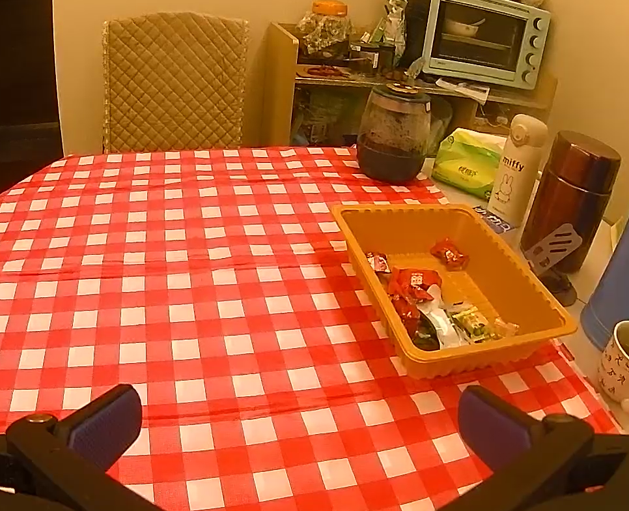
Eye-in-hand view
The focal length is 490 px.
measured depth of the spot at pixel column 547, row 74	1.444m.
the spot at pixel column 101, row 313 to the spot at pixel column 502, row 254 dist	0.485m.
nearest to cam (the spot at pixel column 178, row 437|the spot at pixel column 287, row 77)	The spot at pixel column 178, row 437.
range to the spot at pixel column 363, row 264	0.520m.
the spot at pixel column 502, row 254 distance from lens	0.586m.
camera range to the spot at pixel column 579, row 79	1.304m.
the spot at pixel column 101, row 313 camera depth	0.497m.
the spot at pixel column 287, row 77 / the spot at pixel column 178, row 437 distance	1.132m.
